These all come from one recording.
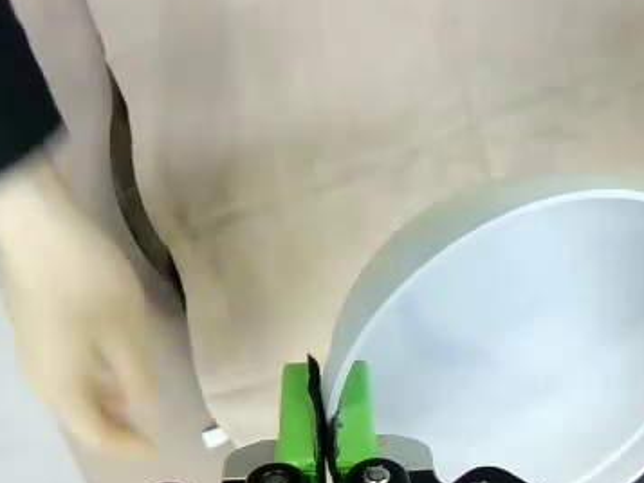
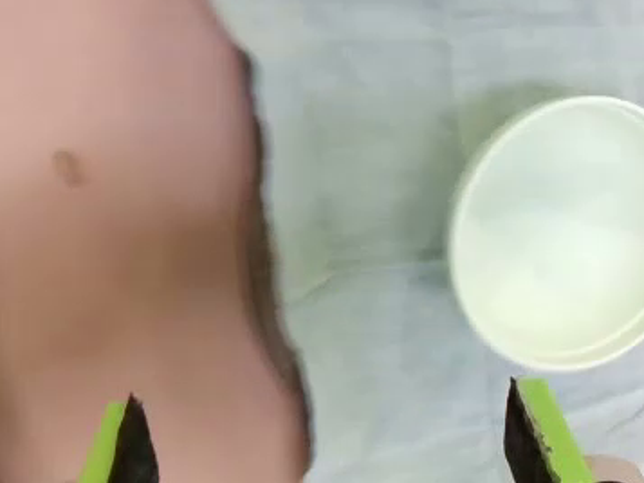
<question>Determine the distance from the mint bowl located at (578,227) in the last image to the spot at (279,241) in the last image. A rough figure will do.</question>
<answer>12cm</answer>
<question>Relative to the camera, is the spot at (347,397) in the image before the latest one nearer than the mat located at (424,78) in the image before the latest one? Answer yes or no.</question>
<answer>yes</answer>
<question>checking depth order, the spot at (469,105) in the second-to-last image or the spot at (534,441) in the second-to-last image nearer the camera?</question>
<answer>the spot at (534,441) in the second-to-last image</answer>
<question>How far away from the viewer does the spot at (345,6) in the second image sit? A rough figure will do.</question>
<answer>26cm</answer>
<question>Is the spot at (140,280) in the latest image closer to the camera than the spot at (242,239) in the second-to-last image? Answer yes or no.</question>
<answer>yes</answer>
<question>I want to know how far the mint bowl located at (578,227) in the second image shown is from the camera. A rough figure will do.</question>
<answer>25cm</answer>
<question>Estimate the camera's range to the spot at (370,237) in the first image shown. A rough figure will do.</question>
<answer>38cm</answer>
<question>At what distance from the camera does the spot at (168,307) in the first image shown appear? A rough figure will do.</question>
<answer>40cm</answer>
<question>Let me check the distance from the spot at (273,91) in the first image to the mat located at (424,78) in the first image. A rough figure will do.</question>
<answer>9cm</answer>
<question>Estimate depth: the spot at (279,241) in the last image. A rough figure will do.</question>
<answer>27cm</answer>
